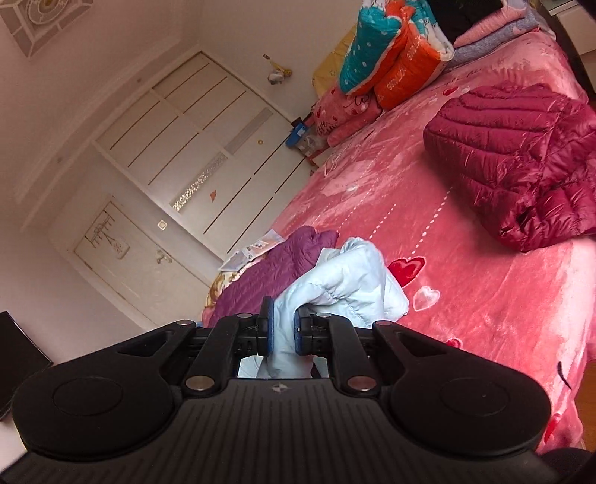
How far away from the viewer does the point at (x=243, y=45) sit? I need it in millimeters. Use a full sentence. The point at (x=243, y=45) is at a depth of 2050 millimeters.
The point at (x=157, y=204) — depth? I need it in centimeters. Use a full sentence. The distance between the lens and the point at (x=157, y=204) is 237.3 centimeters.
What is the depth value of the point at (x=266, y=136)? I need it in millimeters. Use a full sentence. Along the camera's viewing axis, the point at (x=266, y=136) is 2705 millimeters out.
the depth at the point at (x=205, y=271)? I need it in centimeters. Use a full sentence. In this image, the depth of the point at (x=205, y=271) is roughly 291.1 centimeters.
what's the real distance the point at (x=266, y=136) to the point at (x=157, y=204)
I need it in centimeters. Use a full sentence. The point at (x=266, y=136) and the point at (x=157, y=204) are 128.7 centimeters apart.
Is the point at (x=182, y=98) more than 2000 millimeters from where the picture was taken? Yep.
